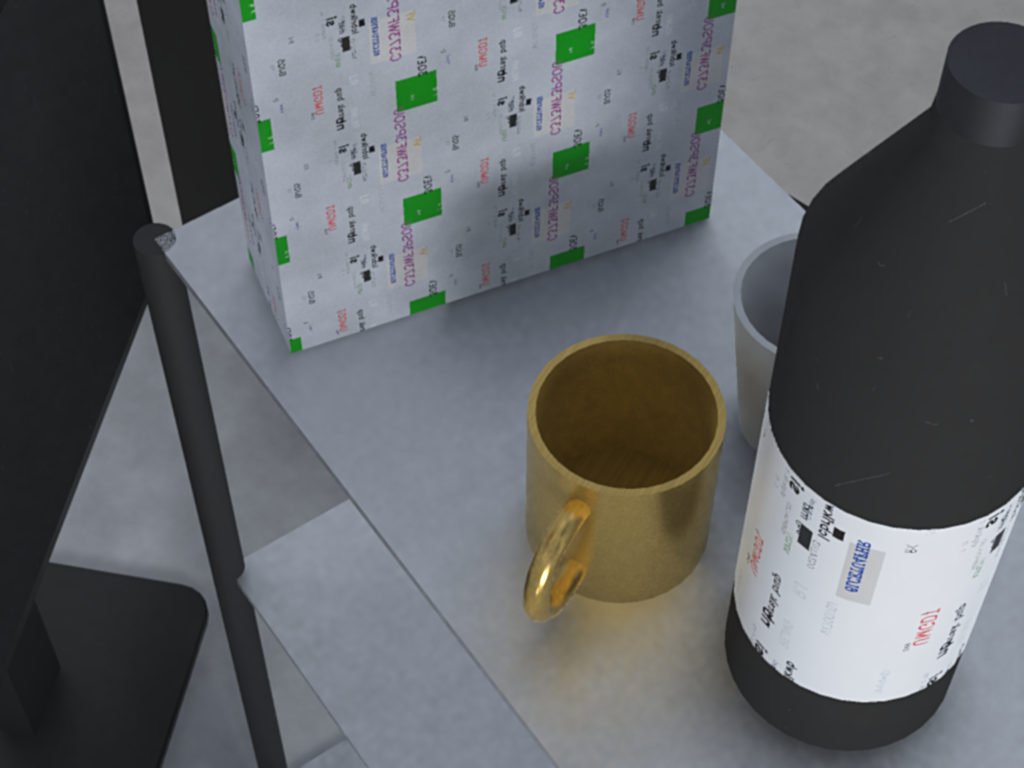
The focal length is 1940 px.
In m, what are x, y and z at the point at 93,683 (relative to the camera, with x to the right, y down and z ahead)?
(-0.295, 0.211, 1.369)

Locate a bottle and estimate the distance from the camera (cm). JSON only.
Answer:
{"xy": [891, 420], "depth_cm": 55.8}

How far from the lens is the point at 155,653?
1384 millimetres

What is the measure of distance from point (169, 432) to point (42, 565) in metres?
0.250

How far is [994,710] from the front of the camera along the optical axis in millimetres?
734

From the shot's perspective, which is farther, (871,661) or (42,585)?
(42,585)

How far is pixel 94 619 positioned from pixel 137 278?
24.8 cm

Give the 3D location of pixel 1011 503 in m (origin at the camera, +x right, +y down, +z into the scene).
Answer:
(0.157, 0.037, 0.609)

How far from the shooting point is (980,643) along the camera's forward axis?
2.463 ft

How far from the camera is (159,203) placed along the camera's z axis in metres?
2.742

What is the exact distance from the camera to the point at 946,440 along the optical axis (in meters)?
0.560

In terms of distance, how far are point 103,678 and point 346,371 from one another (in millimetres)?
624

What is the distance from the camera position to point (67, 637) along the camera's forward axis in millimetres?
1391

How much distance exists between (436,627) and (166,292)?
0.285 metres

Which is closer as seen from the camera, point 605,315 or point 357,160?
point 357,160

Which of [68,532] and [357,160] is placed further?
[68,532]

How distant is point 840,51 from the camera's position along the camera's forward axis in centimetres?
292.5

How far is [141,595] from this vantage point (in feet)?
4.632
